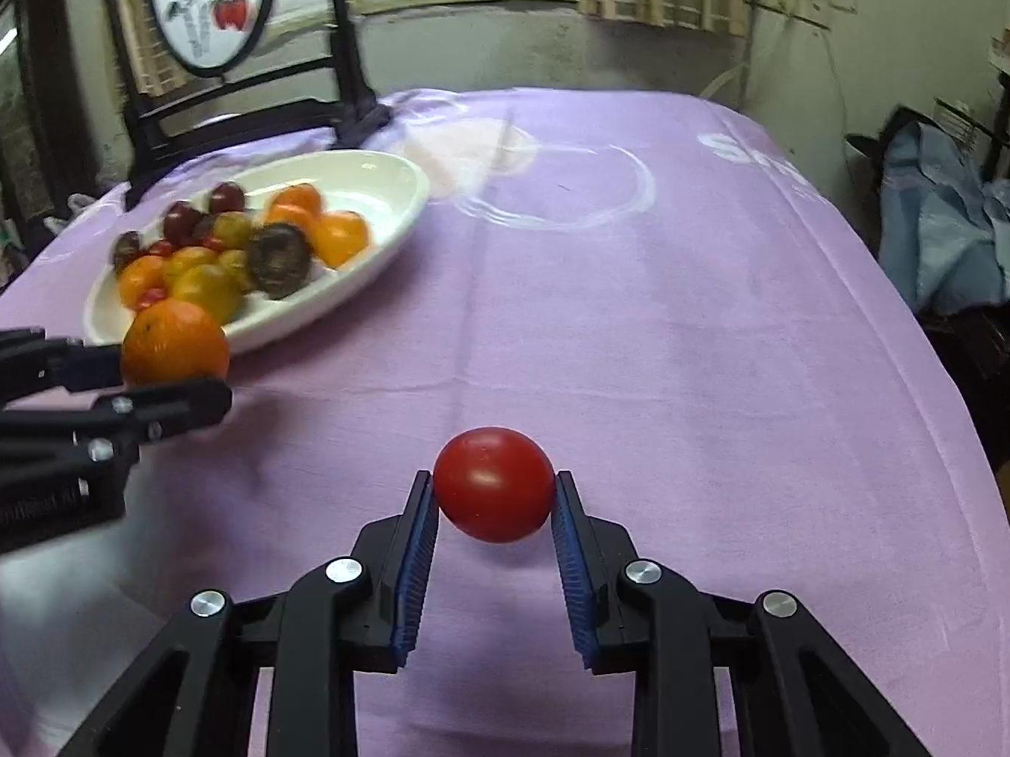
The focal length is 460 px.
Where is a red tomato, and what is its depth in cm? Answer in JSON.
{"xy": [494, 481], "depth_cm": 10.7}
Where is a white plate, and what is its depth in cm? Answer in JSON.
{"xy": [386, 188], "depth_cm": 31.5}
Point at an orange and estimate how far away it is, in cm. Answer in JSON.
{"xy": [170, 343], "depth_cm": 13.2}
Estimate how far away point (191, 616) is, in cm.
5.6
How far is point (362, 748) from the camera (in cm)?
10.0
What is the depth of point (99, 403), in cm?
9.3
